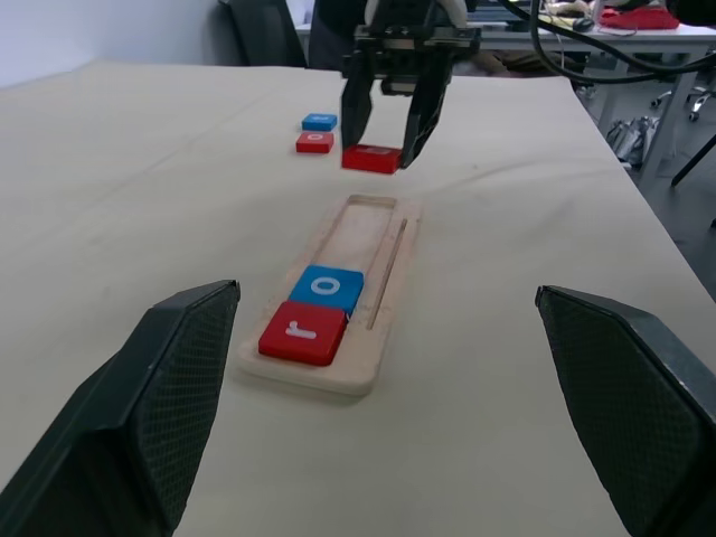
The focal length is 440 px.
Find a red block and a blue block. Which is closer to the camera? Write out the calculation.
Red block: pixel (304, 332), depth ≈ 17.8 cm
Blue block: pixel (324, 285), depth ≈ 20.3 cm
Compare the depths: 17.8 < 20.3
Answer: red block
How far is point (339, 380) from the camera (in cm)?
16.4
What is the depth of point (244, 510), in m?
0.11
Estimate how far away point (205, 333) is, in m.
0.08
